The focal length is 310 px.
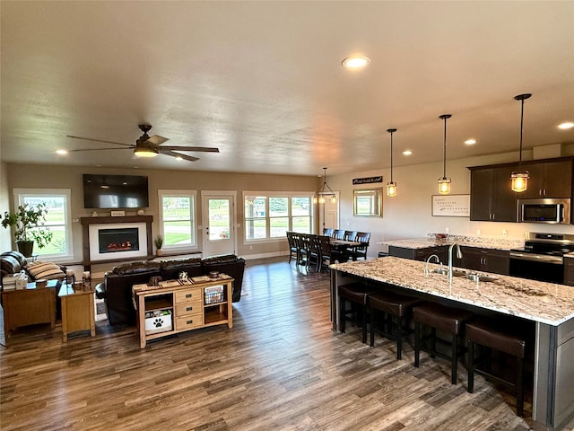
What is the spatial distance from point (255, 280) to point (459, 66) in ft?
18.6

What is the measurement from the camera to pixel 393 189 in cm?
455

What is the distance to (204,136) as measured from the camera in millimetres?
4441

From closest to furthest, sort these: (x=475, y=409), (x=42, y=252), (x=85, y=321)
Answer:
(x=475, y=409) → (x=85, y=321) → (x=42, y=252)

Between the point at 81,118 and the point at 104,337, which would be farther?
the point at 104,337

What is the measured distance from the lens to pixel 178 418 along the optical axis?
2525 millimetres

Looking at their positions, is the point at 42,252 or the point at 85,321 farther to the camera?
the point at 42,252

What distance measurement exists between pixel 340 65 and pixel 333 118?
1.45 meters

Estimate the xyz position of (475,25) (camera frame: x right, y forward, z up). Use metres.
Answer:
(1.06, 1.76, 1.06)

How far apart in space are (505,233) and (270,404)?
19.1ft

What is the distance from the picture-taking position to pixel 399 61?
2195 millimetres

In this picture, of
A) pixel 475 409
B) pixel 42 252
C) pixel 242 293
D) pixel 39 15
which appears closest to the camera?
pixel 39 15

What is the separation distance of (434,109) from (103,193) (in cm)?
733

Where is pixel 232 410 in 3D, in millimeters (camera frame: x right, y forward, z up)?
(-450, 2615, -1620)

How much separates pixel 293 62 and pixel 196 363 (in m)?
3.11

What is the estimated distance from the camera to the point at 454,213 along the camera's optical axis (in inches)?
277

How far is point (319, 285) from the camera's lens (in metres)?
6.49

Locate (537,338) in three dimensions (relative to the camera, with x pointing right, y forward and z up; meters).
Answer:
(1.85, 2.33, -0.90)

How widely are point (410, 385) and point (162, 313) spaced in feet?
9.66

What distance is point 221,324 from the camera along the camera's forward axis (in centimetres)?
445

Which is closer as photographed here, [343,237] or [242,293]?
[242,293]

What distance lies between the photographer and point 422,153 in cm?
622

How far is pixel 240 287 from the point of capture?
5215mm
